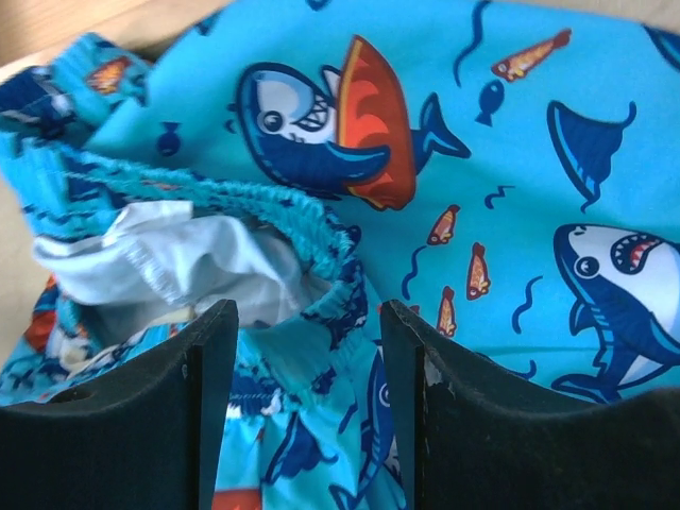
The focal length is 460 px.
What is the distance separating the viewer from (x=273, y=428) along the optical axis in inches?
6.72

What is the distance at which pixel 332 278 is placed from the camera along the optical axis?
0.601ft

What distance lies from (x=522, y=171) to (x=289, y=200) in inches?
3.20

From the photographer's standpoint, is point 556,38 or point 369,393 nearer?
point 556,38

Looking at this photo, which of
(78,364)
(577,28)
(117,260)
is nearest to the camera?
(577,28)

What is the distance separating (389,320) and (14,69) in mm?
191

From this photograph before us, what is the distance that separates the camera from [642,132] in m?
0.155

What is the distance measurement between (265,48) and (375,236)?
0.093 m

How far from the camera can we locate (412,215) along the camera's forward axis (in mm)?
202

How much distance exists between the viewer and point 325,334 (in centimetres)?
17.7

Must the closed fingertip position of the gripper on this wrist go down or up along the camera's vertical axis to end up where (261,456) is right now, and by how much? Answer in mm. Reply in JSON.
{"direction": "down", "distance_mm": 57}

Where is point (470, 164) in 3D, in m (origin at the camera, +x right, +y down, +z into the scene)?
(0.046, -0.032, 0.167)

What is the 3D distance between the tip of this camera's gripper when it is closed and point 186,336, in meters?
0.049

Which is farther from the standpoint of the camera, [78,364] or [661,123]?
[78,364]

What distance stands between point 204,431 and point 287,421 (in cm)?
7.4

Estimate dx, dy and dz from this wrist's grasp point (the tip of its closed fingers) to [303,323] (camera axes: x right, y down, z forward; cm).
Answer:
(-0.4, 0.8, 2.5)

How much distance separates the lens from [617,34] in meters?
0.147

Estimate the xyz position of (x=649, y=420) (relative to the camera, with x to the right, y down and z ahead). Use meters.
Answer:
(0.024, 0.013, 0.037)

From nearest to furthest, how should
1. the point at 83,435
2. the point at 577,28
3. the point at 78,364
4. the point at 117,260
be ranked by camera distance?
1. the point at 83,435
2. the point at 577,28
3. the point at 117,260
4. the point at 78,364

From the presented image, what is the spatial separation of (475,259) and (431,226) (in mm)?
24

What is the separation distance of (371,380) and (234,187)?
0.297ft

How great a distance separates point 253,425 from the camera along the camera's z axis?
0.171m

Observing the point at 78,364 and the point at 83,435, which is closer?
the point at 83,435

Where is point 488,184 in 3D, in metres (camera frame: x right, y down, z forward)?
(0.055, -0.026, 0.175)

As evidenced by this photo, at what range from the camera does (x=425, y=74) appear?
0.517 ft

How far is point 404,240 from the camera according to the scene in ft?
0.684

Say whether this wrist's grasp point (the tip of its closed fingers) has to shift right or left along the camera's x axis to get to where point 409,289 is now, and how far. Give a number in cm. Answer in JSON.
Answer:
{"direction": "right", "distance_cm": 4.1}
